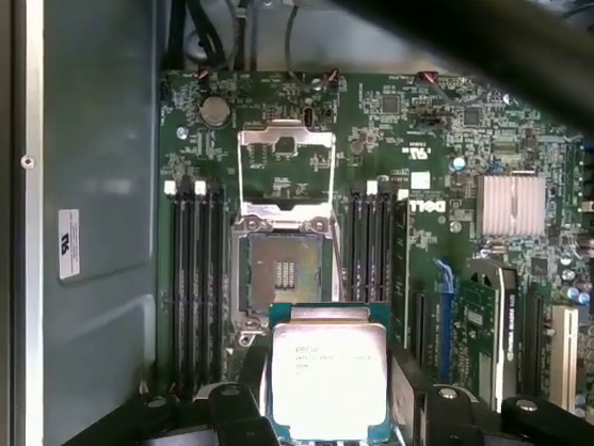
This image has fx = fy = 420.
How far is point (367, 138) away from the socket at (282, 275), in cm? 11.4 centimeters.
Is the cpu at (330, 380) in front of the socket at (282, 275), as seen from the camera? Yes.
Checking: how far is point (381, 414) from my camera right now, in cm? 15.1 centimeters.
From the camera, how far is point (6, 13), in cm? 14.4 centimeters.
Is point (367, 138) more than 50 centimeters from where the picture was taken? No.
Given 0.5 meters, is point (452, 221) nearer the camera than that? Yes.
